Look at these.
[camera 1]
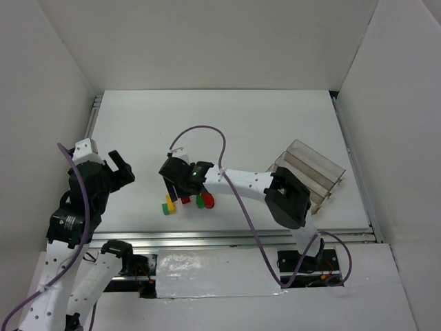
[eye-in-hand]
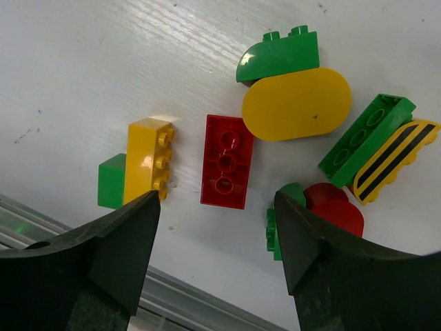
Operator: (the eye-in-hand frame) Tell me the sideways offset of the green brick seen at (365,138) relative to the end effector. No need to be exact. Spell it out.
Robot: nine centimetres right
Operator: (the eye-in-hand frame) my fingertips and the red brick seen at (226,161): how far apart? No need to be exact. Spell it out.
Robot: four centimetres
